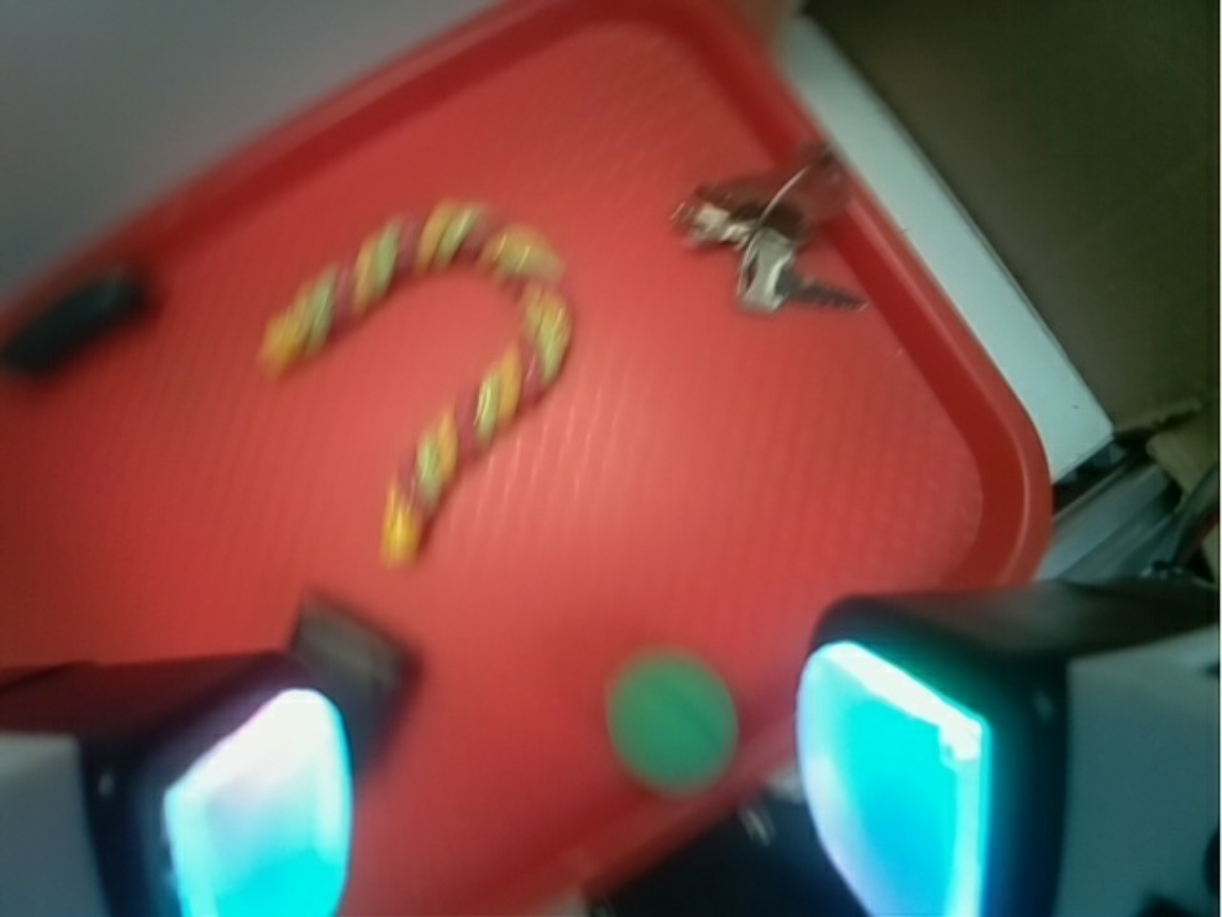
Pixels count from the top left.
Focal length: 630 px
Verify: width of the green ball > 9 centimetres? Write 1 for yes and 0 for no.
0

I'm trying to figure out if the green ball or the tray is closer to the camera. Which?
The green ball

